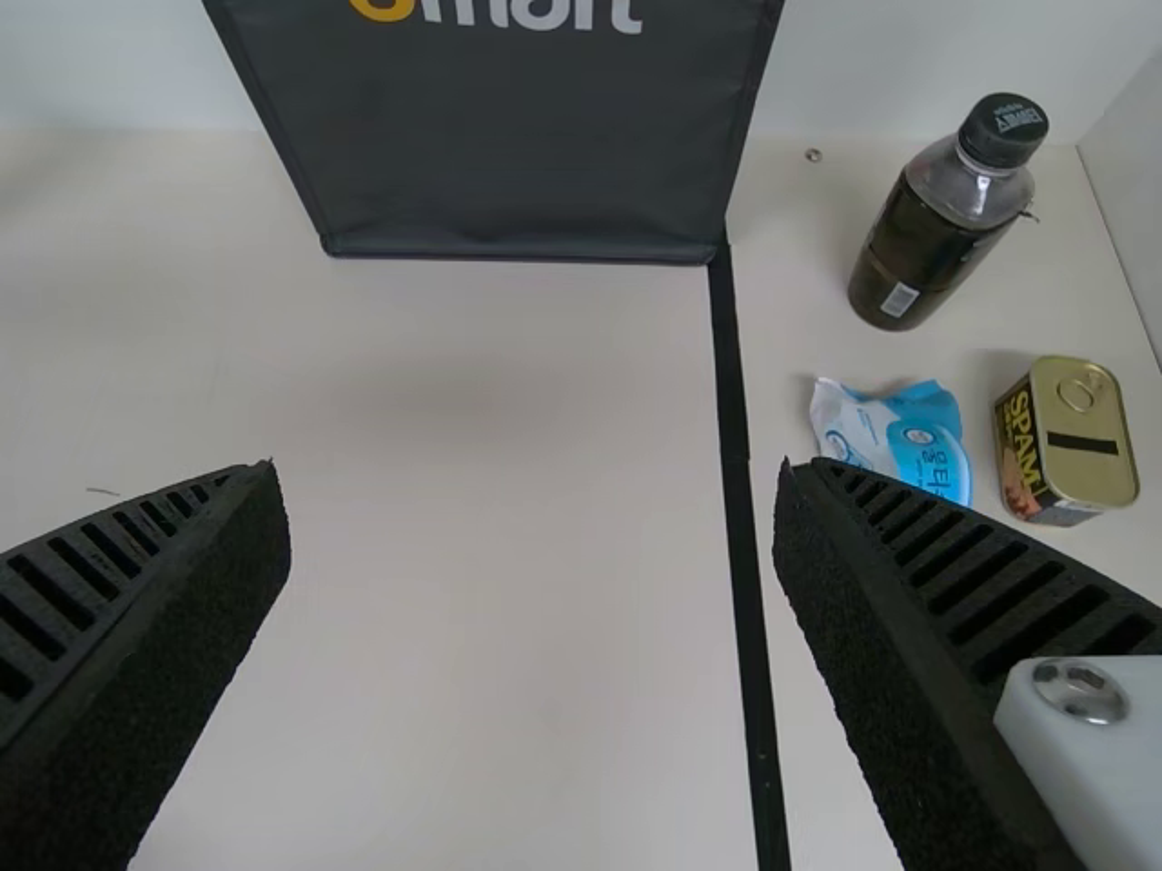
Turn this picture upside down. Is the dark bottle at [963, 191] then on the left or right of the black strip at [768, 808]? left
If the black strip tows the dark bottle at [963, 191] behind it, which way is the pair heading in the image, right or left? left
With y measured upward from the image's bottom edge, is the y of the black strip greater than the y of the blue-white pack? no
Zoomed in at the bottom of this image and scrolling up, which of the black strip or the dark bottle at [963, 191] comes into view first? the black strip
